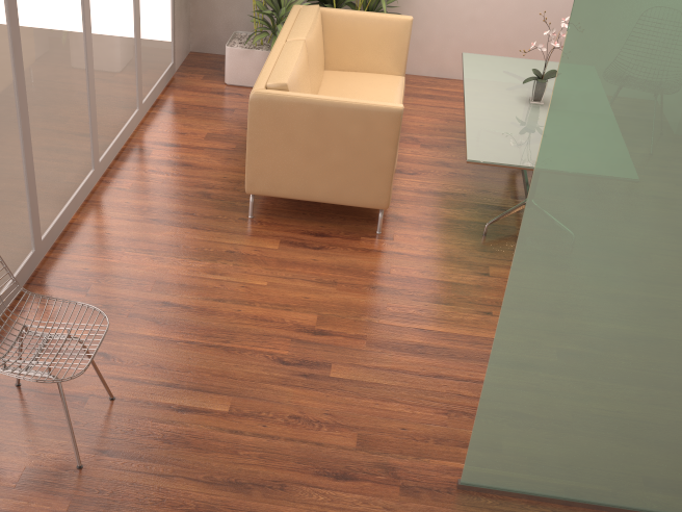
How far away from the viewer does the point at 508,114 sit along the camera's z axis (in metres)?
5.86

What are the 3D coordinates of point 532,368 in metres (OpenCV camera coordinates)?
(0.71, 0.42, 3.45)

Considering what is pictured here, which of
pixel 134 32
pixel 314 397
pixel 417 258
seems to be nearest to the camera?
pixel 314 397

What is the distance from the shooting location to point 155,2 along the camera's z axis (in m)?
6.73

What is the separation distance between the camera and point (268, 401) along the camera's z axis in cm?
413

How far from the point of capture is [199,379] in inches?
166

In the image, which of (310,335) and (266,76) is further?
(266,76)

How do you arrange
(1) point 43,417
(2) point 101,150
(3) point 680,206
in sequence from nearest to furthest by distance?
(3) point 680,206
(1) point 43,417
(2) point 101,150

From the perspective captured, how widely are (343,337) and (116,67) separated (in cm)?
257

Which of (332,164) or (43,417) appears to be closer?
(43,417)

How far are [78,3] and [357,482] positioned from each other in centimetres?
311

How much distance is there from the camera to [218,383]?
420 centimetres

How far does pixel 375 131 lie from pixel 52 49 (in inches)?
71.0

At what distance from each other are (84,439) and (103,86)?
269 centimetres

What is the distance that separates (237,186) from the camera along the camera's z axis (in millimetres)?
5942

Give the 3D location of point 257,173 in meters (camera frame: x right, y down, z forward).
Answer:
(-0.50, -0.48, 5.43)

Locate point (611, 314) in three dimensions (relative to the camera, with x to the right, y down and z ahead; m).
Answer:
(0.95, 0.21, 3.30)

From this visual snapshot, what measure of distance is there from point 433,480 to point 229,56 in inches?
178

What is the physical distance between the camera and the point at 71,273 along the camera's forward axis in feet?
16.0

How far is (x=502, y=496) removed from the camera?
3760 millimetres

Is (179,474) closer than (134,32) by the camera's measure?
Yes

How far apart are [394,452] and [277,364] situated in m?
0.77

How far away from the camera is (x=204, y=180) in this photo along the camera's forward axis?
5.98 meters
